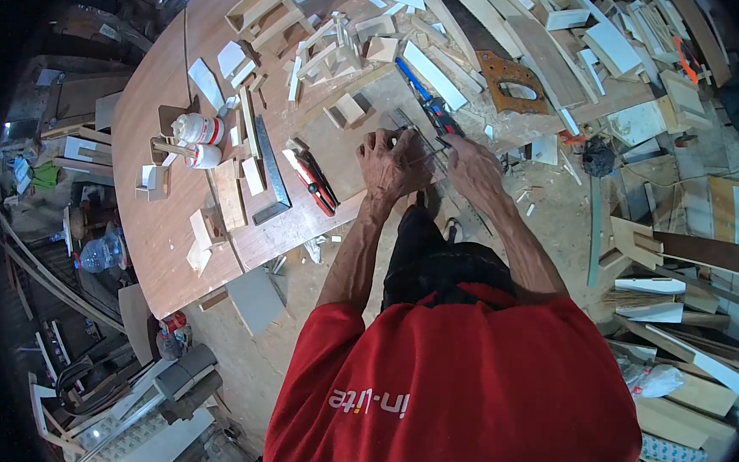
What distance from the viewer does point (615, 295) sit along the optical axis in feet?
3.399

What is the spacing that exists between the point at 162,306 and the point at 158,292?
63mm

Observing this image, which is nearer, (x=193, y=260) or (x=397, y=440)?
(x=397, y=440)

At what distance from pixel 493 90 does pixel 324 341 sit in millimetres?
501

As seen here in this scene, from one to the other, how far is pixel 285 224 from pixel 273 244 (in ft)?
0.209

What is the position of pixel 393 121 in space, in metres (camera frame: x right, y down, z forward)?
(0.043, -0.212, 0.471)

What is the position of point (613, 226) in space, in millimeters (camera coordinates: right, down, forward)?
(1349, -35, 969)

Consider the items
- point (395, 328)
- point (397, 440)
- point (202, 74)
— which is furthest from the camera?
point (202, 74)

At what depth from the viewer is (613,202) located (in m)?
0.977

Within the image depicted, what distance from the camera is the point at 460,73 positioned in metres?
0.434

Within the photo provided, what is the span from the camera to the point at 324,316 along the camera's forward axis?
1.181ft

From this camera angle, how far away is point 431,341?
0.823ft

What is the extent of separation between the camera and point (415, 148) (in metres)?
0.461

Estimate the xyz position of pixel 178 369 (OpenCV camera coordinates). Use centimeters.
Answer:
(-169.7, 117.0, 156.5)

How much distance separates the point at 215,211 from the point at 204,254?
0.148 m

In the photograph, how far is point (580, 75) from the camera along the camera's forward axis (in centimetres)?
35.1

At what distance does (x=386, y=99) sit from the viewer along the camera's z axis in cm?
46.8

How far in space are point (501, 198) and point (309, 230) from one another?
0.402 metres

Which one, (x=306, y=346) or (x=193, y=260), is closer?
(x=306, y=346)

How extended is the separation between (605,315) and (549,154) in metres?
1.114

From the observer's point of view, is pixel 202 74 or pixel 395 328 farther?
pixel 202 74

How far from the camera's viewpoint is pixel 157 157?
633mm

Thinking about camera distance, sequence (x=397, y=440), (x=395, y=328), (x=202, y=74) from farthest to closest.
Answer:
1. (x=202, y=74)
2. (x=395, y=328)
3. (x=397, y=440)
